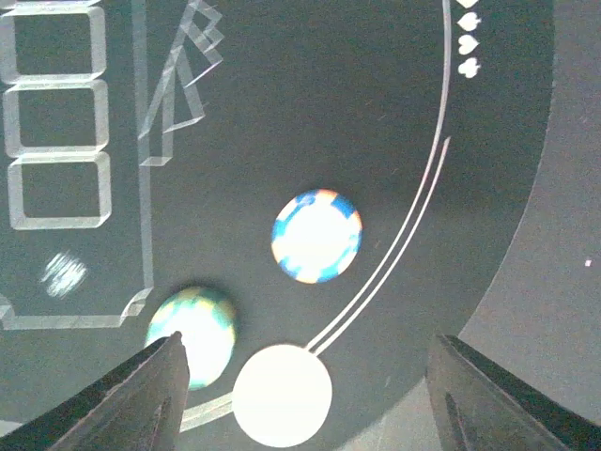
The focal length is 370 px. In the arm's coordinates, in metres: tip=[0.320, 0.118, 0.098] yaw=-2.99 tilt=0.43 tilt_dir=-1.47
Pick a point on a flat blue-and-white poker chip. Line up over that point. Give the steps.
Flat blue-and-white poker chip: at (316, 236)
Spot straight below the gripper: (302, 291)
Gap right in the picture ~ 0.006 m
Gap up in the picture ~ 0.027 m
Picture right, in the arm's axes = (cos(yaw), sin(yaw)) = (cos(-2.99), sin(-2.99)) = (-0.989, -0.151)
Picture up, in the arm's axes = (-sin(yaw), cos(yaw)) = (0.151, -0.989)
Move = gap right * picture right + gap up * picture up = 0.006 * (-0.989, -0.151) + 0.027 * (0.151, -0.989) = (-0.002, -0.028) m
Goal = tip + move = (0.320, 0.118) + (-0.002, -0.028) = (0.318, 0.090) m
Length of the move = sqrt((-0.002)**2 + (-0.028)**2) = 0.028 m
Lined up to begin with (within 0.02 m)? 0.028 >= 0.02, so no
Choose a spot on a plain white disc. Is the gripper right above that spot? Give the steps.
Plain white disc: at (282, 395)
Spot straight below the gripper: (302, 291)
Gap right in the picture ~ -0.011 m
Gap up in the picture ~ -0.051 m
Picture right, in the arm's axes = (cos(yaw), sin(yaw)) = (cos(-2.99), sin(-2.99)) = (-0.989, -0.151)
Picture up, in the arm's axes = (-sin(yaw), cos(yaw)) = (0.151, -0.989)
Move = gap right * picture right + gap up * picture up = -0.011 * (-0.989, -0.151) + (-0.051) * (0.151, -0.989) = (0.003, 0.052) m
Goal = tip + move = (0.320, 0.118) + (0.003, 0.052) = (0.323, 0.170) m
Length of the move = sqrt(0.003**2 + 0.052**2) = 0.052 m
Lined up (within 0.02 m)? 0.052 >= 0.02, so no
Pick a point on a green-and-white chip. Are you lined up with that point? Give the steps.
Green-and-white chip: at (192, 334)
Spot straight below the gripper: (302, 291)
Gap right in the picture ~ -0.051 m
Gap up in the picture ~ -0.016 m
Picture right, in the arm's axes = (cos(yaw), sin(yaw)) = (cos(-2.99), sin(-2.99)) = (-0.989, -0.151)
Picture up, in the arm's axes = (-sin(yaw), cos(yaw)) = (0.151, -0.989)
Move = gap right * picture right + gap up * picture up = -0.051 * (-0.989, -0.151) + (-0.016) * (0.151, -0.989) = (0.048, 0.024) m
Goal = tip + move = (0.320, 0.118) + (0.048, 0.024) = (0.368, 0.142) m
Length of the move = sqrt(0.048**2 + 0.024**2) = 0.054 m
Lined up (within 0.02 m)? 0.054 >= 0.02, so no
